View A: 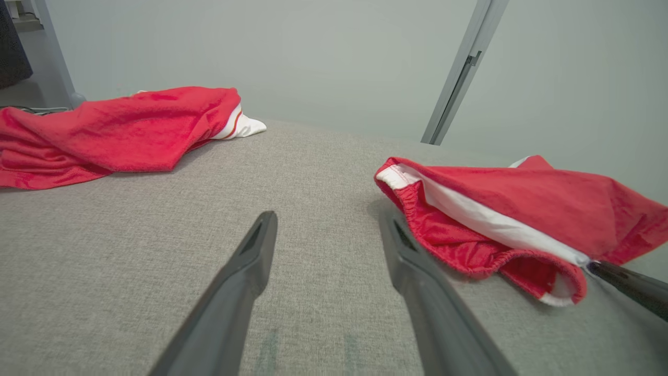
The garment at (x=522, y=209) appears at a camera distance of 7.8 inches.
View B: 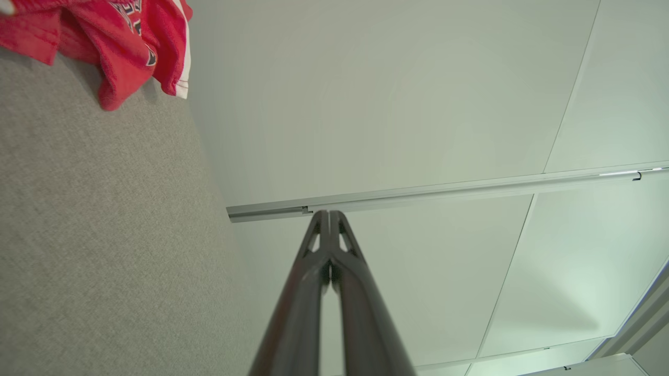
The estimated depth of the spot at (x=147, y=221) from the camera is 8.5 inches.
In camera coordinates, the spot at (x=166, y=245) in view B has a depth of 9.4 inches.
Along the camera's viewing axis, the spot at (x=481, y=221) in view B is 27.3 inches out.
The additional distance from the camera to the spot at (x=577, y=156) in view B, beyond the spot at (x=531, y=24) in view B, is 5.6 inches.
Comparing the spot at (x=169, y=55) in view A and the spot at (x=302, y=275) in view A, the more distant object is the spot at (x=169, y=55) in view A.
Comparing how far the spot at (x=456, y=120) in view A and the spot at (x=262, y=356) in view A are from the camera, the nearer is the spot at (x=262, y=356) in view A.
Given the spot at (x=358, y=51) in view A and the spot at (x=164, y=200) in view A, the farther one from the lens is the spot at (x=358, y=51) in view A.
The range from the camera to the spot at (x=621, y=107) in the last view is 21.2 inches.
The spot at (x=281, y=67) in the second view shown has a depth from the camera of 19.6 inches.
